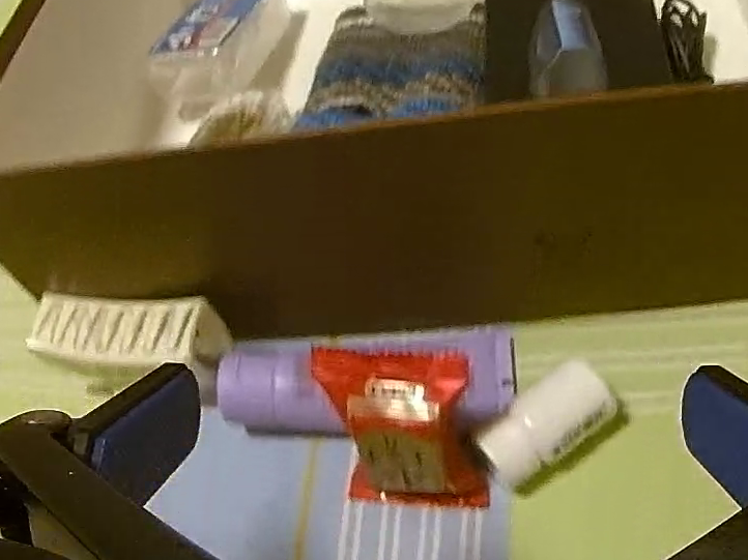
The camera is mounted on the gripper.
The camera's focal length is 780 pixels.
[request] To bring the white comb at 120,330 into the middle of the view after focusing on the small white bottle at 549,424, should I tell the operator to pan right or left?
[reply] Left.
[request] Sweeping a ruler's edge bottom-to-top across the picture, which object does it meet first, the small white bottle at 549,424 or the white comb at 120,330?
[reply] The small white bottle.
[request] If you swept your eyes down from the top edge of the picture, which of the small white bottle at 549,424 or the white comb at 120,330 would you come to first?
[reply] The white comb.
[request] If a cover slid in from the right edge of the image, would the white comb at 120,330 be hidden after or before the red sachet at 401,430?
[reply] After.
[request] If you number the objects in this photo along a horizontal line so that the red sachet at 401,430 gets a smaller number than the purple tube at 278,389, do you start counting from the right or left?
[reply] Right.
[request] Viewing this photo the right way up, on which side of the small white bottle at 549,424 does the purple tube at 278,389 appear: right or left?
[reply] Left.
